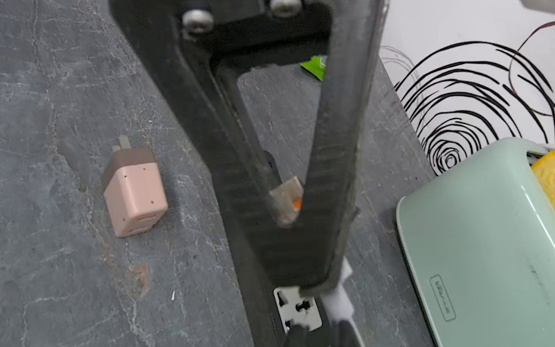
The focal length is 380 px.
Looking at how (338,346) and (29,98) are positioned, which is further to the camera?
(29,98)

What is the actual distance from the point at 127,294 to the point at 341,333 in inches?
8.44

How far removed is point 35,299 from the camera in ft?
0.81

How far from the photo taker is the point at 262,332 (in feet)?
0.95

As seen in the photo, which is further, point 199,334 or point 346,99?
point 199,334

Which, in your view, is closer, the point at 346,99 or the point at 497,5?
the point at 346,99

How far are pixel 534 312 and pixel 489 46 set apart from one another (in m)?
0.37

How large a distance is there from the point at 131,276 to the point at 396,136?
402mm

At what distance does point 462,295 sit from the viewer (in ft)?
1.15

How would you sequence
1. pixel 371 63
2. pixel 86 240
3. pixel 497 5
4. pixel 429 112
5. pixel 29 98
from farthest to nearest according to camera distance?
pixel 429 112 → pixel 497 5 → pixel 29 98 → pixel 86 240 → pixel 371 63

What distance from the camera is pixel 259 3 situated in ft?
0.27

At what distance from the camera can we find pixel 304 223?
0.308ft

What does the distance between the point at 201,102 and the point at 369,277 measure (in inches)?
13.21

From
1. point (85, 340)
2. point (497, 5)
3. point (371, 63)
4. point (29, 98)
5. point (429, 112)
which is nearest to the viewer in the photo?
point (371, 63)

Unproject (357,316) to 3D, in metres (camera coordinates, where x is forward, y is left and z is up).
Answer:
(0.359, -0.076, -0.121)

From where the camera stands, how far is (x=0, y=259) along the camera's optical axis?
0.24 m

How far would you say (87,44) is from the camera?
1.114 ft

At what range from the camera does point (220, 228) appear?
12.86 inches

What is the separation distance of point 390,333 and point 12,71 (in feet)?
1.24

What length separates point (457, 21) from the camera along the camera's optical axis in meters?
0.56

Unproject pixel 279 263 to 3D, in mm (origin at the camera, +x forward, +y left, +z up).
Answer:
(98, -1, -20)

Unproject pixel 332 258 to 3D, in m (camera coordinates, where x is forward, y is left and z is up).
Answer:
(0.095, -0.014, -0.019)

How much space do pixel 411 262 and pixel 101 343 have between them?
287 mm
